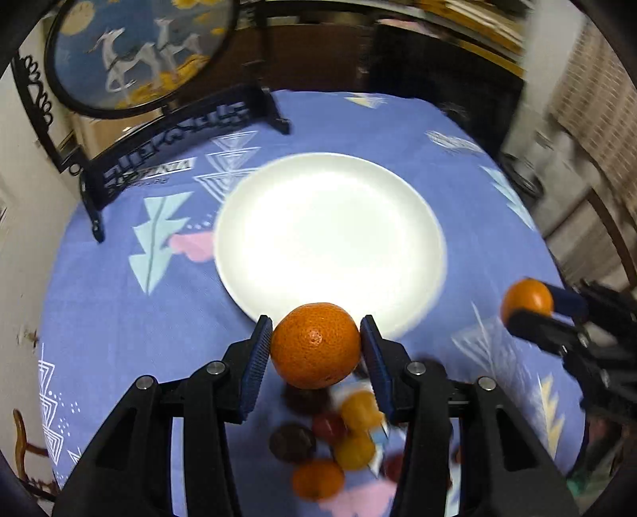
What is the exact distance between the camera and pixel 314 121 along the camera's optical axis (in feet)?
1.396

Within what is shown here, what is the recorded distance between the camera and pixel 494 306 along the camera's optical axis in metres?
0.249

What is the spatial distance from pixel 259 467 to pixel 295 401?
8.2 cm

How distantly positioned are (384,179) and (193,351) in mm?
312

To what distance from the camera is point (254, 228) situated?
27.6 centimetres

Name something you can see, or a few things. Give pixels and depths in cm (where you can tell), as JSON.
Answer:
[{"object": "white plate", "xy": [239, 222], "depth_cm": 26.8}, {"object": "tablecloth", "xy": [99, 302]}]

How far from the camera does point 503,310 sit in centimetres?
10.7

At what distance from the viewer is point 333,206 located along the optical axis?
30.4cm

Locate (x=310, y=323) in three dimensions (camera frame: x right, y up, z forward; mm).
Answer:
(-2, -27, 104)

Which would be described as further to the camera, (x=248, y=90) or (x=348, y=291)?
(x=248, y=90)

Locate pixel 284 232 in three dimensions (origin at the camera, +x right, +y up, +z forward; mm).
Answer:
(-35, 33, 280)

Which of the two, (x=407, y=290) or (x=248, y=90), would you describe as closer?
(x=407, y=290)

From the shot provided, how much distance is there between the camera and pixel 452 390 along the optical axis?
0.066 meters

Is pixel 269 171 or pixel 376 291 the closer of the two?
pixel 376 291

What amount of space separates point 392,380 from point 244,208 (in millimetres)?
254

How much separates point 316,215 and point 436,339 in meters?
0.201

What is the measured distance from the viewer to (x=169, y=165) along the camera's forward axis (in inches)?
13.92

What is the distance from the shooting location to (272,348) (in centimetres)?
10.9
